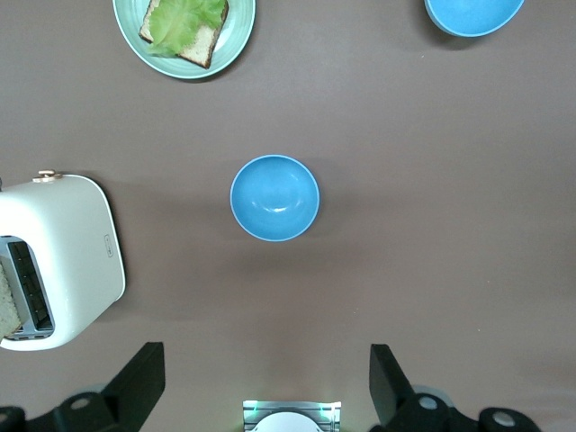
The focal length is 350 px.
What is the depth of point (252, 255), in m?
0.602
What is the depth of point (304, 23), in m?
0.497
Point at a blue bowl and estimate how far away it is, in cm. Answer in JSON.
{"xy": [274, 193], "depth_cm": 56.2}
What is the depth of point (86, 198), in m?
0.529
